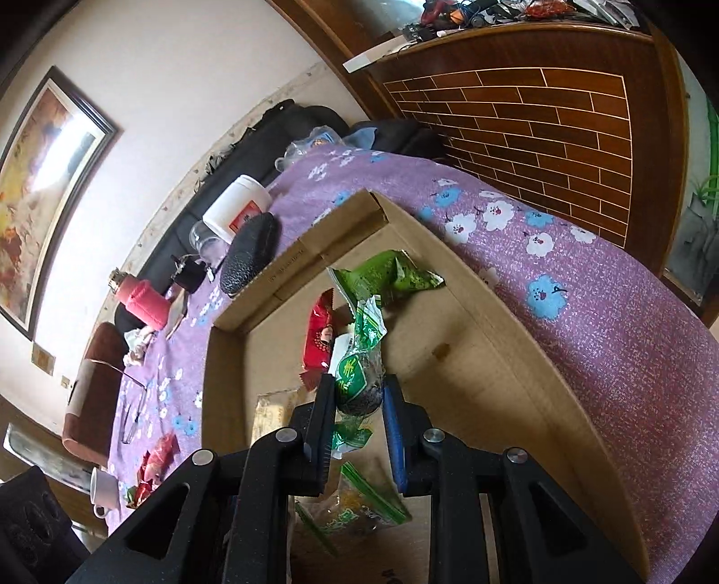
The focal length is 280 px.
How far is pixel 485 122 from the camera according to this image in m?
0.621

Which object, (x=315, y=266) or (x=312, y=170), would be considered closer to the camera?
(x=315, y=266)

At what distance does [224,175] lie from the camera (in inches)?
48.21

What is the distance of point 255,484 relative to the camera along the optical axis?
0.056 m

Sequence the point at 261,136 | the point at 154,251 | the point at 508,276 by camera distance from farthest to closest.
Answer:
1. the point at 154,251
2. the point at 261,136
3. the point at 508,276

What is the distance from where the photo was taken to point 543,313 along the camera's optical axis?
11.5 cm

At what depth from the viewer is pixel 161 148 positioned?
1098 mm

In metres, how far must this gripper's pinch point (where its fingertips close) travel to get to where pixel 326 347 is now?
0.045

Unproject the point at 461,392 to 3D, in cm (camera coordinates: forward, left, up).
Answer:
(12.9, -5.4, -4.2)

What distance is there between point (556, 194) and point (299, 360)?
2.801 feet

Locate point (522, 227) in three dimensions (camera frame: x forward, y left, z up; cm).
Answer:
(13.8, -10.1, 5.0)

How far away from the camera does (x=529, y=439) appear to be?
9.7 centimetres

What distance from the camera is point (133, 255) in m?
1.336

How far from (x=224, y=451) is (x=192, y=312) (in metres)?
0.341

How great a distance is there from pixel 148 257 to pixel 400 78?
1.718 meters

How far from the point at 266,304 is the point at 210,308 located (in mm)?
185

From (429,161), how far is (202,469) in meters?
0.327

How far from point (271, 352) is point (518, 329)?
19.8 centimetres

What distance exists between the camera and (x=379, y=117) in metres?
1.237

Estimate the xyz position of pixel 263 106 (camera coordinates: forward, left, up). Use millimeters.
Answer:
(1216, 532, 1185)

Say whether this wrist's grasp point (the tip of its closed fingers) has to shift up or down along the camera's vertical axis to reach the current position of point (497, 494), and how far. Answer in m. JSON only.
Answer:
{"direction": "down", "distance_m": 0.017}

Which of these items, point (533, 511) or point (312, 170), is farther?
point (312, 170)

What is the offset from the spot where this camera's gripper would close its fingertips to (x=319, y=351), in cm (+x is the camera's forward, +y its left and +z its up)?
(3.9, 2.3, 1.2)

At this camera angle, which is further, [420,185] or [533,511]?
[420,185]

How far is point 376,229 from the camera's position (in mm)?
239

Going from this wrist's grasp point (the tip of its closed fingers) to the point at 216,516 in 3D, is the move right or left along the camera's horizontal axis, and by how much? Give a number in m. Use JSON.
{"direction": "left", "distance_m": 0.039}

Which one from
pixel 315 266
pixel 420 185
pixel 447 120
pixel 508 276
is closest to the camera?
pixel 508 276
